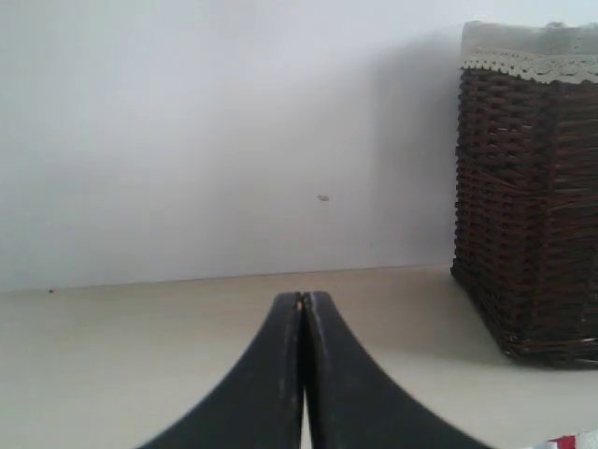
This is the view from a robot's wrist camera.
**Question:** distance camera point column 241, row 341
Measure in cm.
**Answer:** 56.2cm

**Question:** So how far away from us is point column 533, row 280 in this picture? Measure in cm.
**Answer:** 49.2cm

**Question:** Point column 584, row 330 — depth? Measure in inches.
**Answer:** 19.7in

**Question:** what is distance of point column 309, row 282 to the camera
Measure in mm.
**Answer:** 702mm

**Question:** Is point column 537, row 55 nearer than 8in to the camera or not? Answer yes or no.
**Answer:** no

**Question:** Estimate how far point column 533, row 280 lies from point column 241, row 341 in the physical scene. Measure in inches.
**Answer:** 13.3in

